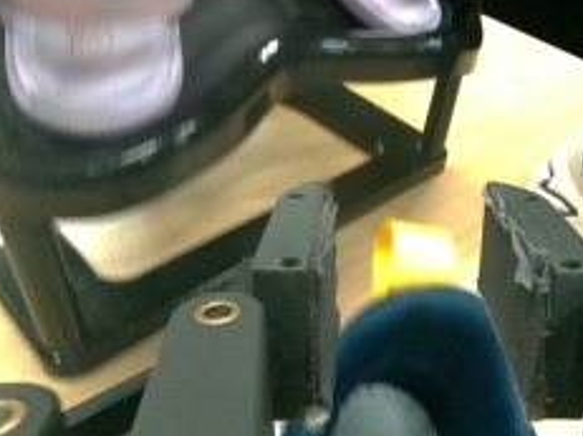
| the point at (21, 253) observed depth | 0.203 m |
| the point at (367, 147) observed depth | 0.375 m |
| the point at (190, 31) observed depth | 0.230 m |
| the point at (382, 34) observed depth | 0.258 m |
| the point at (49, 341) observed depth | 0.231 m |
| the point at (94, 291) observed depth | 0.261 m |
